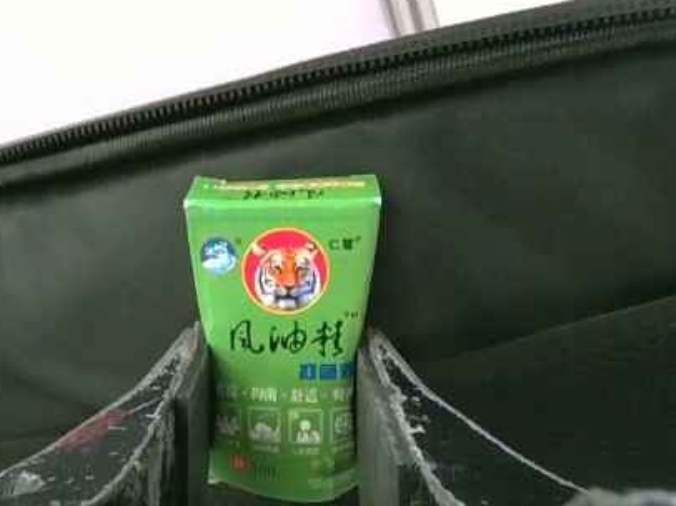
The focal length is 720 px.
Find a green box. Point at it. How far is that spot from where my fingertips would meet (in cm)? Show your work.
Where the fingertips would meet: at (289, 345), depth ≈ 14.9 cm
Green box: at (280, 232), depth ≈ 12.4 cm
Forward = object depth − fingertip depth = 12.4 − 14.9 = -2.5 cm
Right of the fingertips ≈ -0.1 cm
Down from the fingertips ≈ -2.3 cm
Total distance = √(forward² + right² + down²) = √((-2.5)² + (-0.1)² + (-2.3)²) = 3.4 cm
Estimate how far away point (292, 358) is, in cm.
12.9
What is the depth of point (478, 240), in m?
0.140
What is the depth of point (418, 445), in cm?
8.7
